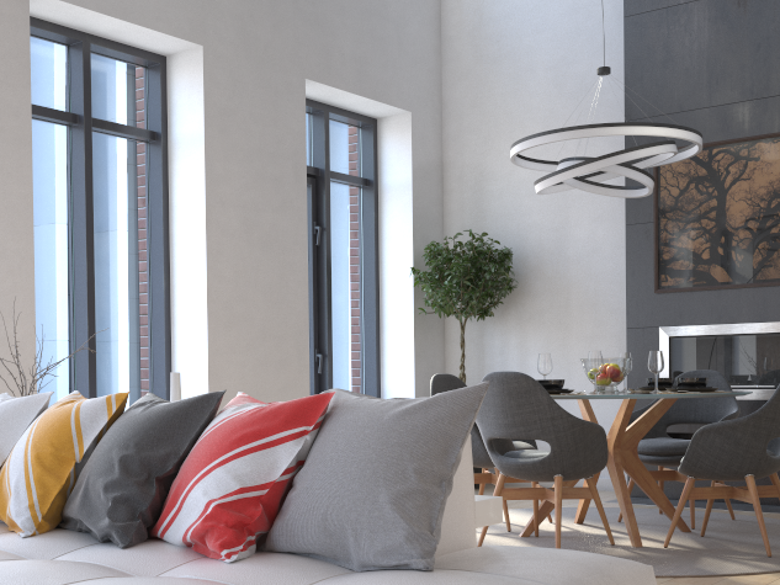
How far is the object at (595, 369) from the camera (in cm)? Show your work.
Endpoints: (590, 352), (607, 386)
Physical size ≈ 19.4 cm
Size in the image = √((607 − 590)² + (386 − 352)²) = 38 px
Focal length ≈ 1090 px
Distance from the camera = focal length × physical size ÷ size in the image = 1090 × 19.4 ÷ 38 = 556.5 cm
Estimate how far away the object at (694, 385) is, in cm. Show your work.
Endpoints: (670, 389), (724, 389)
Physical size ≈ 27.6 cm
Size in the image = 724 − 670 = 54 px
Distance from the camera = focal length × physical size ÷ size in the image = 1090 × 27.6 ÷ 54 = 557.1 cm
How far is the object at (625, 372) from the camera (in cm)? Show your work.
Endpoints: (627, 351), (624, 392)
Physical size ≈ 22.6 cm
Size in the image = √((627 − 624)² + (392 − 351)²) = 41 px
Distance from the camera = focal length × physical size ÷ size in the image = 1090 × 22.6 ÷ 41 = 600.8 cm
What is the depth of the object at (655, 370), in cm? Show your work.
Endpoints: (659, 350), (655, 391)
Physical size ≈ 21.6 cm
Size in the image = √((659 − 655)² + (391 − 350)²) = 41 px
Distance from the camera = focal length × physical size ÷ size in the image = 1090 × 21.6 ÷ 41 = 574.2 cm
